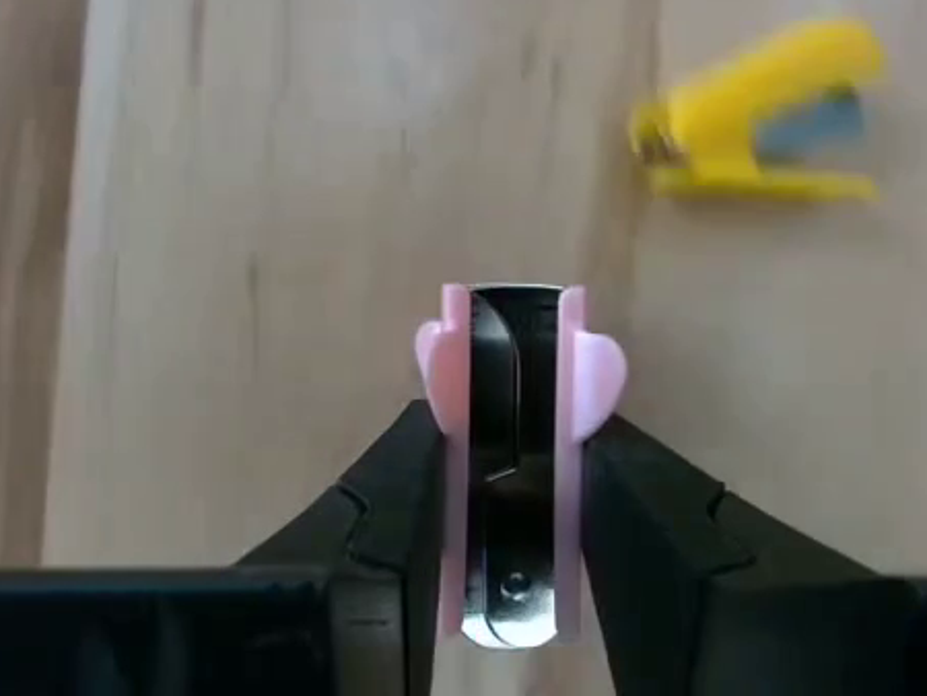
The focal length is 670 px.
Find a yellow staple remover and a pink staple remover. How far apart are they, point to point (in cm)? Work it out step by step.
Yellow staple remover: at (763, 122), depth ≈ 10.8 cm
Pink staple remover: at (518, 400), depth ≈ 9.6 cm
Gap in the image plane ≈ 6.0 cm
Depth gap = 10.8 - 9.6 = 1.2 cm
Distance = √(gap in the image plane² + depth gap²) = √(6.0² + 1.2²) = 6.1 cm
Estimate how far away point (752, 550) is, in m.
0.062
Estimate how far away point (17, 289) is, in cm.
11.0
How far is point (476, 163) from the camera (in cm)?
11.9
